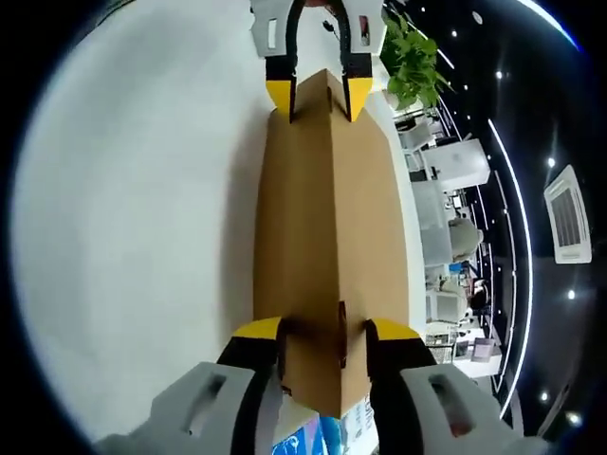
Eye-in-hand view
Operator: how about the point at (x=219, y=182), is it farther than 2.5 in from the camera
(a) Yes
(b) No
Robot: (a)
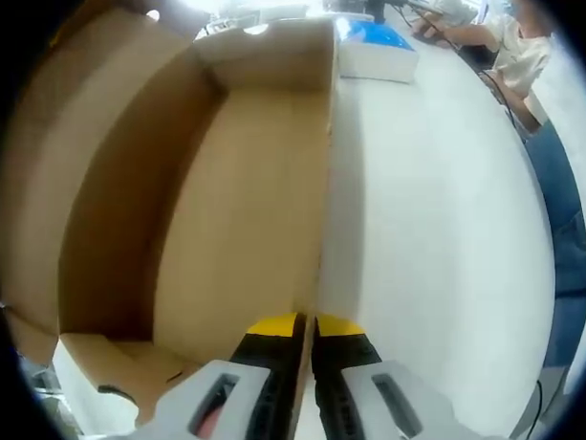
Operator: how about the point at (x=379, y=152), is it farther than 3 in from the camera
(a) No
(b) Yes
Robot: (b)
